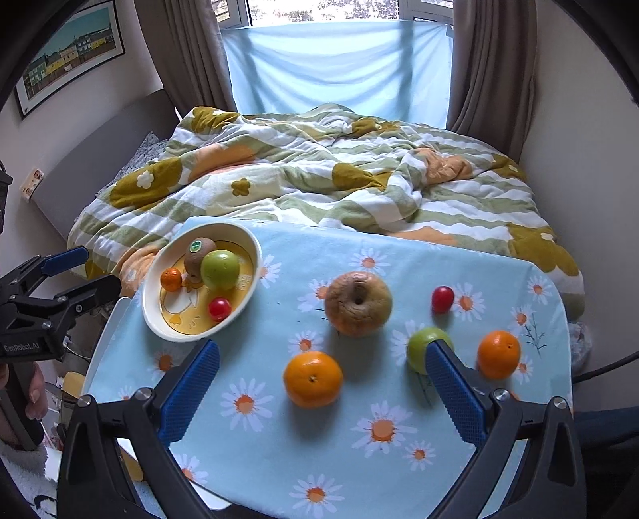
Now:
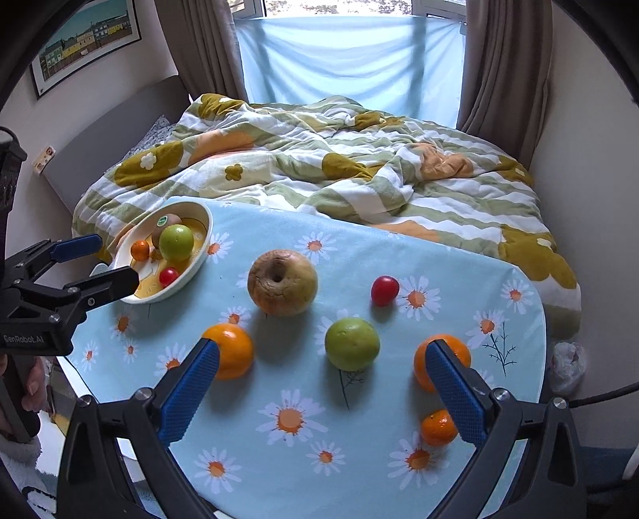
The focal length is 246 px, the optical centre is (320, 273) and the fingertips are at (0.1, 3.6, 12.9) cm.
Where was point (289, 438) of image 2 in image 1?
[385, 446]
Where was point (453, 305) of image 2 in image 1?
[493, 304]
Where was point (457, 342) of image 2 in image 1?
[508, 335]
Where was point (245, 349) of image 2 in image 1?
[336, 375]
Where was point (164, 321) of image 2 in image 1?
[222, 356]
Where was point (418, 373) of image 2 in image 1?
[484, 368]
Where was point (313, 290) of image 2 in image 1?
[391, 308]
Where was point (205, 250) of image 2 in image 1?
[258, 276]
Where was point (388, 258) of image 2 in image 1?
[436, 268]
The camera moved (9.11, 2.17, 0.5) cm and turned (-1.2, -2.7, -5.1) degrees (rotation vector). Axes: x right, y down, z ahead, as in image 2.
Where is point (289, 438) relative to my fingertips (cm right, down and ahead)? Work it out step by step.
Same point in image 1: (385, 446)
Lens distortion: too large to triangulate
Estimated depth ≈ 19.8 cm
Right of the camera ≈ -2.9 cm
Down from the camera ≈ 16.0 cm
Offset = (right, down, depth) - fingertips = (-2.9, 16.0, 19.8) - (0.1, 3.6, 12.9) = (-3.0, 12.4, 6.9) cm
Between the fingers? no
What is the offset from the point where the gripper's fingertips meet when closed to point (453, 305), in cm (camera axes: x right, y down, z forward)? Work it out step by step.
Same point in image 1: (493, 304)
Lens distortion: too large to triangulate
Estimated depth ≈ 26.2 cm
Right of the camera ≈ 15.9 cm
Down from the camera ≈ 3.8 cm
Offset = (right, down, depth) - fingertips = (15.9, 3.8, 26.2) - (0.1, 3.6, 12.9) = (15.8, 0.2, 13.3) cm
Between the fingers? no
